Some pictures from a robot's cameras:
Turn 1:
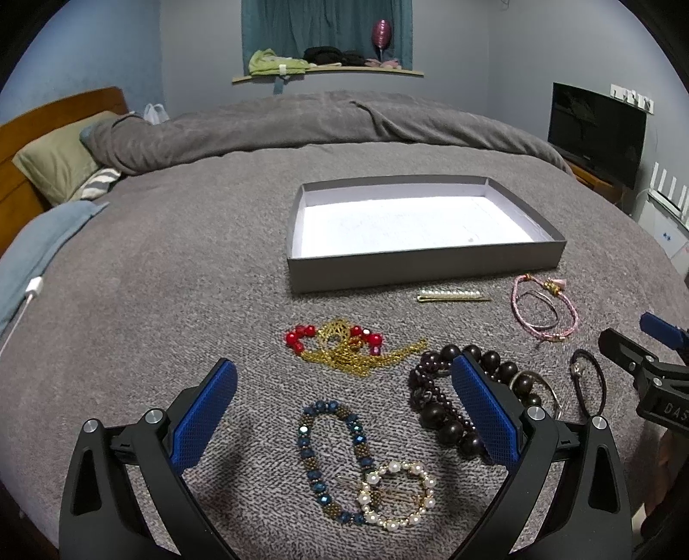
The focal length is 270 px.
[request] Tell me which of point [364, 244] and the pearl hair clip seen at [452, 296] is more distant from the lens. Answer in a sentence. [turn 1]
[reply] As for point [364, 244] and the pearl hair clip seen at [452, 296], the farther away is point [364, 244].
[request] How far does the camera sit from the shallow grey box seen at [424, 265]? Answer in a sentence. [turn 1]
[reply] The shallow grey box seen at [424, 265] has a depth from the camera of 212 mm.
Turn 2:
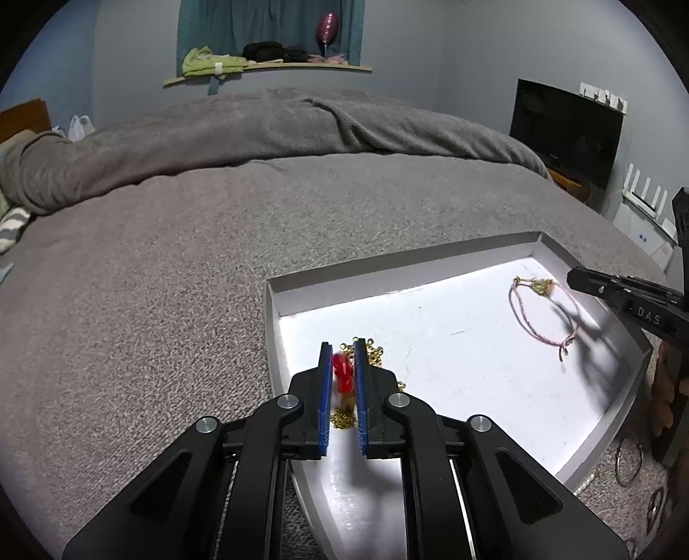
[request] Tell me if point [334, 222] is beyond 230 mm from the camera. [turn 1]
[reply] Yes.
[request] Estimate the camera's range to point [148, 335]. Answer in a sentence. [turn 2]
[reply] Looking through the camera, point [148, 335] is about 162 mm away.
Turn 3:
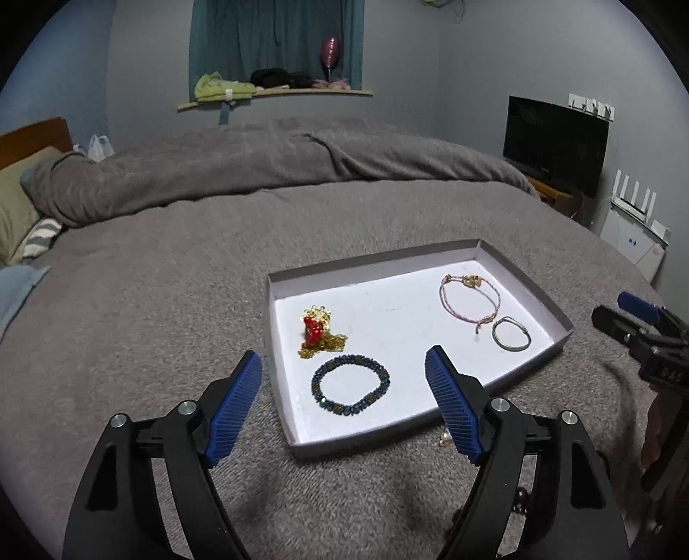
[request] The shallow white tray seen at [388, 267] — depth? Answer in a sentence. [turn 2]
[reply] The shallow white tray seen at [388, 267] lies at roughly 195 mm from the camera.
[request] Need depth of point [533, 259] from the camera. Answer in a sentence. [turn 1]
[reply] Point [533, 259] sits 219 mm from the camera.
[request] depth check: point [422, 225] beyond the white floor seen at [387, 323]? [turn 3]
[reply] Yes.
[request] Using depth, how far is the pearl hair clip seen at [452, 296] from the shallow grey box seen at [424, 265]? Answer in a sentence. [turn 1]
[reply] Between the pearl hair clip seen at [452, 296] and the shallow grey box seen at [424, 265], the distance is 35 mm.
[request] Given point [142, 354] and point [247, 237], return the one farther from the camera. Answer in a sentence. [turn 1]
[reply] Between point [142, 354] and point [247, 237], the one lying at greater depth is point [247, 237].
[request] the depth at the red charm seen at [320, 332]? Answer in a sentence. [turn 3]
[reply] The range from the camera to the red charm seen at [320, 332] is 238 mm.
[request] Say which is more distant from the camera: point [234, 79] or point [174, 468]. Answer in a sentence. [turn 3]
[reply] Measured from the camera, the farther of point [234, 79] and point [174, 468] is point [234, 79].
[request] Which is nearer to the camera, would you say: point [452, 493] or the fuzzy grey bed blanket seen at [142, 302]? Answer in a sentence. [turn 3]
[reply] Checking point [452, 493] against the fuzzy grey bed blanket seen at [142, 302], the one with less depth is point [452, 493].
